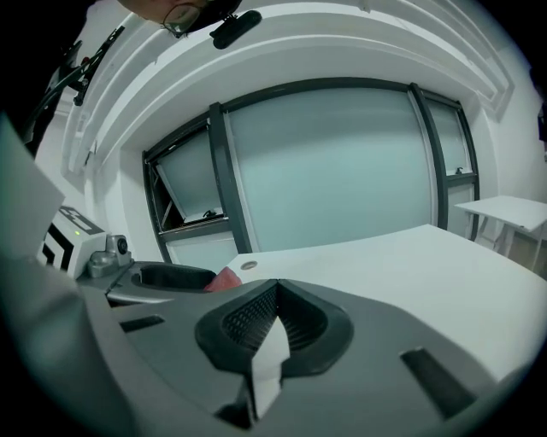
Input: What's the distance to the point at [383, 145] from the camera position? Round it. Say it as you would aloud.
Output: Twenty-seven inches.
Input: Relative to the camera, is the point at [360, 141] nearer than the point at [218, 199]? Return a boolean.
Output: True
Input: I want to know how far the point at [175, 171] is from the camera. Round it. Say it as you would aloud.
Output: Forty-one inches.
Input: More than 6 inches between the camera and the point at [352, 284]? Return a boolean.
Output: True
